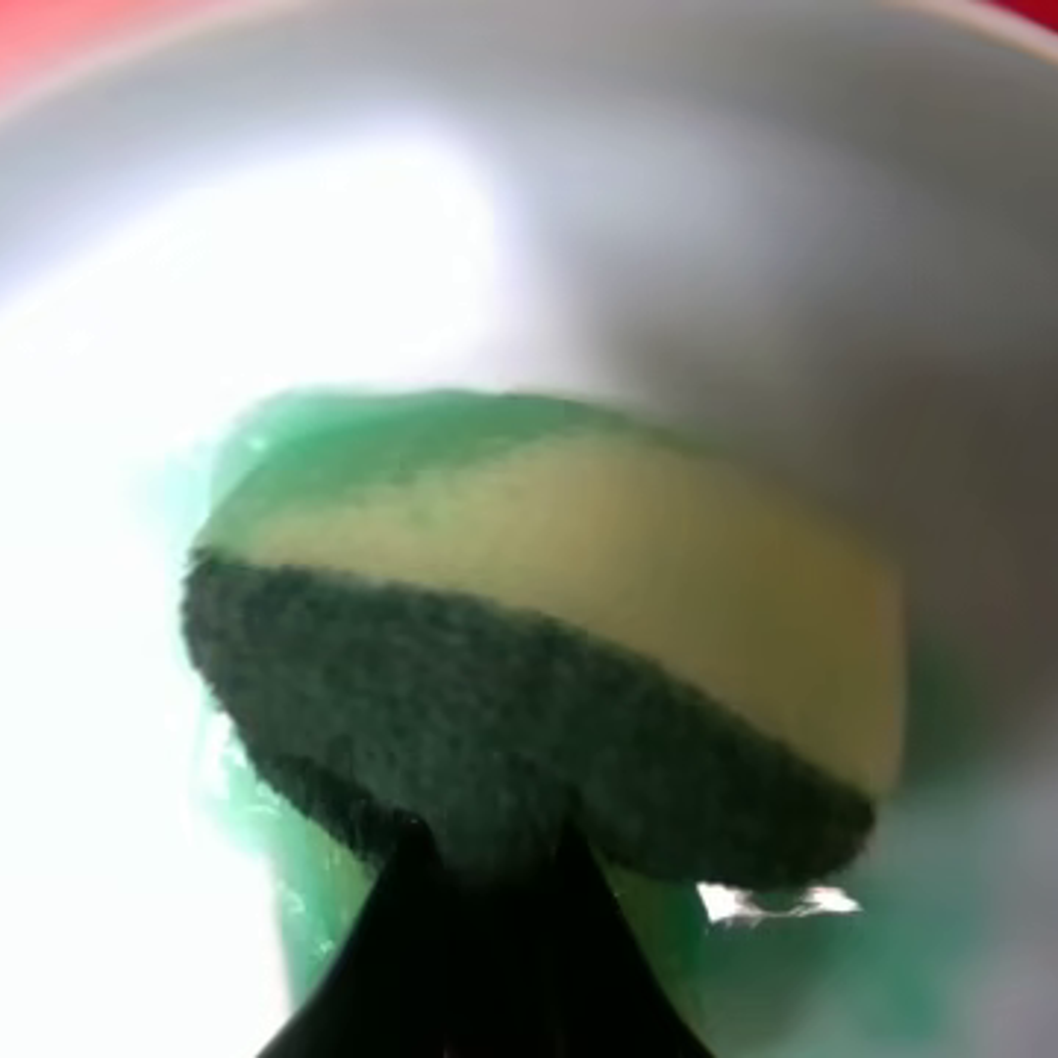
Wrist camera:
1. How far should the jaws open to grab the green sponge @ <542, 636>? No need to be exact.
42 mm
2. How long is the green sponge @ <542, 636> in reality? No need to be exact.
72 mm
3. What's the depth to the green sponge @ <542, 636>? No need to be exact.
86 mm
